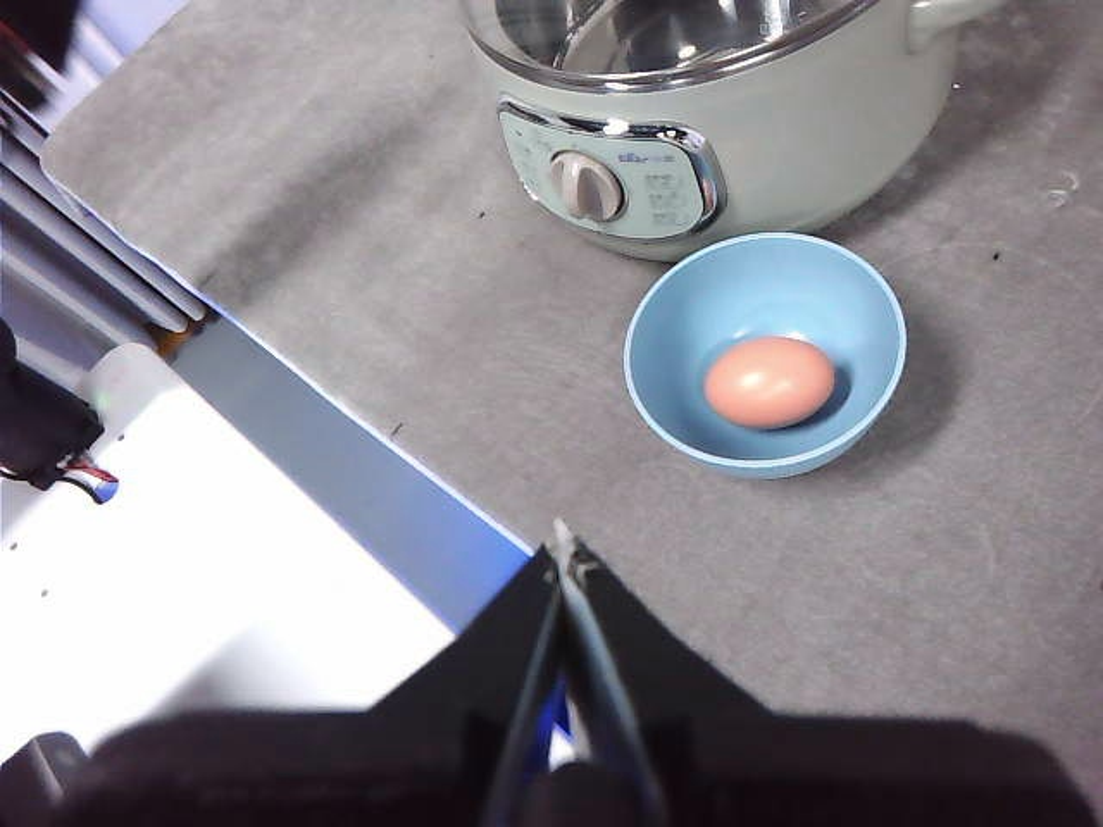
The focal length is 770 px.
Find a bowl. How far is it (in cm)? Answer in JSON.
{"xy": [673, 328], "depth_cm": 38.4}
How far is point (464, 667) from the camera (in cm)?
8.8
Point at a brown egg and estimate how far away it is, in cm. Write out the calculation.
Location: (771, 383)
Endpoints: (704, 382), (835, 382)
Size in pixels = 835 − 704 = 131 px
Real size ≈ 6.0 cm
Depth = focal length × real size / size in pixels = 770 × 6.0 / 131 = 35.3 cm
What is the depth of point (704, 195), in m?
0.35
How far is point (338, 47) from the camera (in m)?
0.64
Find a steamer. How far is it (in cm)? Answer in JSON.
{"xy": [810, 147], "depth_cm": 34.6}
